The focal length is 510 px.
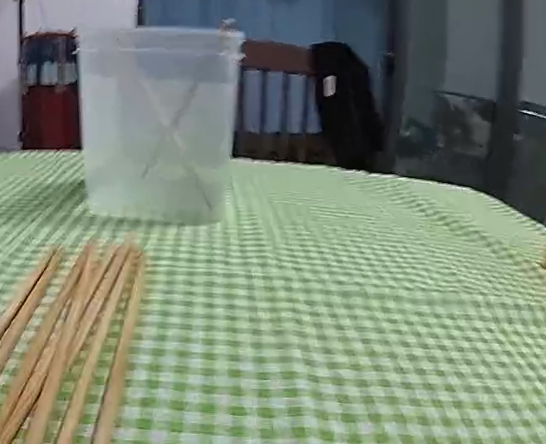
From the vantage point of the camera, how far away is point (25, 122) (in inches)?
66.73

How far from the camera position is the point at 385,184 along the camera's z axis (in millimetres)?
748

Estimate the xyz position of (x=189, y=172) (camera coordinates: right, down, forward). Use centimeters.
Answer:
(-7.1, -4.4, 44.7)

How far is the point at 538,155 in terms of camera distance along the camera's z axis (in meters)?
2.327

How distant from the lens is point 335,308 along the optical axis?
328 millimetres

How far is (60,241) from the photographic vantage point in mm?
377

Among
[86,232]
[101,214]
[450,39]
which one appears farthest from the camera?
[450,39]

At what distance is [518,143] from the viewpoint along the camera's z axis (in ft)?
7.565

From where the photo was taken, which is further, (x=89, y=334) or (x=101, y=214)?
(x=101, y=214)

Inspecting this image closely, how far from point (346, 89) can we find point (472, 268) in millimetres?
844

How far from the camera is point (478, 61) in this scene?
2185mm

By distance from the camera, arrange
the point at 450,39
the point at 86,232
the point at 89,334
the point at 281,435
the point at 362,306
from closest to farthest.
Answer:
the point at 281,435 → the point at 89,334 → the point at 362,306 → the point at 86,232 → the point at 450,39

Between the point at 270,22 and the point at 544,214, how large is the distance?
192.4 cm

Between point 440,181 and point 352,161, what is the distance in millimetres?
1262

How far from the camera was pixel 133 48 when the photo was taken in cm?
40.6

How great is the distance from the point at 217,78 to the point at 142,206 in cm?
13.4

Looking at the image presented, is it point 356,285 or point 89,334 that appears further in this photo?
point 356,285

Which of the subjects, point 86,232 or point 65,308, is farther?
point 86,232

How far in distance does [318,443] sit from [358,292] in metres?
0.162

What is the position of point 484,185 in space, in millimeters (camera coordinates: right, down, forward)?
(1044, -219, 2356)

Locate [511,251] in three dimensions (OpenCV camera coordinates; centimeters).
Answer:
(26.3, 1.8, 51.7)

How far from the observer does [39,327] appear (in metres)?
0.254

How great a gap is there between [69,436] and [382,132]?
1196 millimetres
